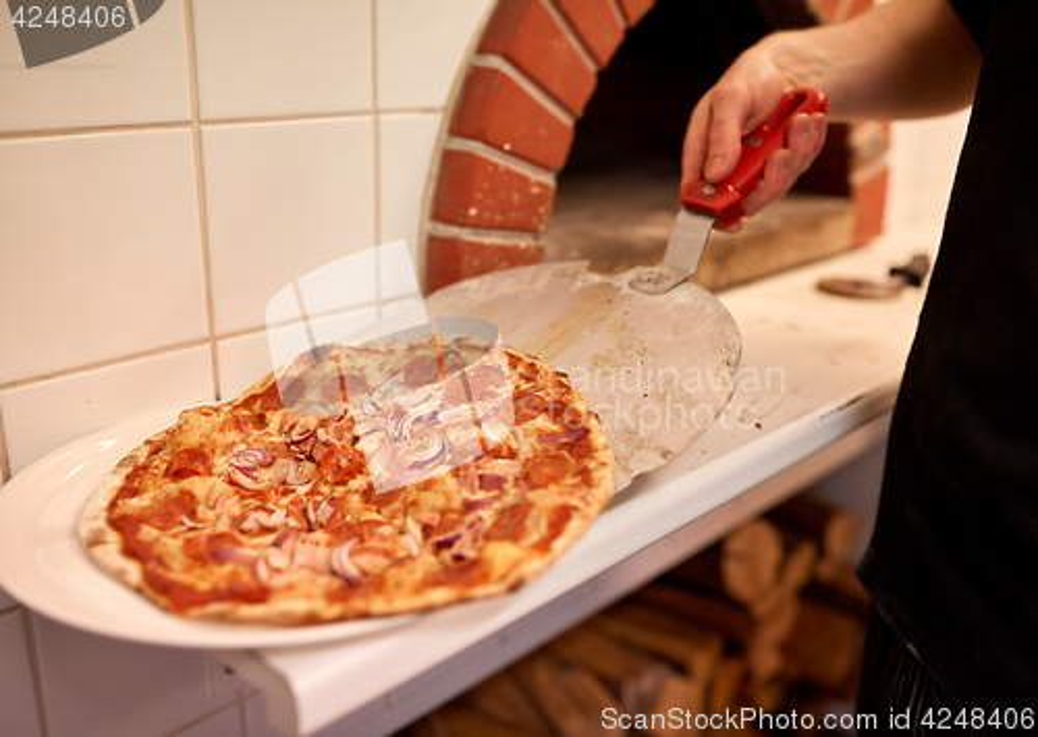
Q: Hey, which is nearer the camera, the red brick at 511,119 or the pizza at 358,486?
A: pizza
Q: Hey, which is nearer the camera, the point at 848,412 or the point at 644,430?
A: point at 644,430
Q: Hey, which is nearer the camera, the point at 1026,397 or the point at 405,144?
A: point at 1026,397
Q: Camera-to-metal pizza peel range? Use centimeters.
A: 72.3
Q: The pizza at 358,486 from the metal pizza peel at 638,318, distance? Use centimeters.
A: 23.6
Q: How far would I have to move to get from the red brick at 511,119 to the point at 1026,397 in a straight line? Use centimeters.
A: 43.4
